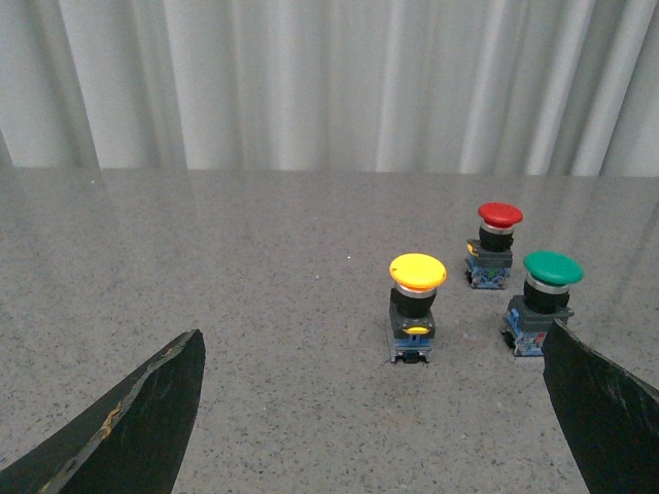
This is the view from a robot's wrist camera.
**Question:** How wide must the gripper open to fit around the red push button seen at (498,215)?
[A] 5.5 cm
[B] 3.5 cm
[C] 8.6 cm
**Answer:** B

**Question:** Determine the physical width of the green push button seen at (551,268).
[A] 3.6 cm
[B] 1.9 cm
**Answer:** A

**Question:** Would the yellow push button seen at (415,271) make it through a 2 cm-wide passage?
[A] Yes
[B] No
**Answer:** B

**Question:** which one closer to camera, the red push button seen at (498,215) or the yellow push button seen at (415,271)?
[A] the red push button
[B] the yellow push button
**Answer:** B

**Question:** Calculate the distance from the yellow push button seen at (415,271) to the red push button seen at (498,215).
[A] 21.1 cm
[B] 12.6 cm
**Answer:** B

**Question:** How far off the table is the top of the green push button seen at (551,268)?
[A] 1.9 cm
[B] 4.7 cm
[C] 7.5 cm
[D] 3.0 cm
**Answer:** C

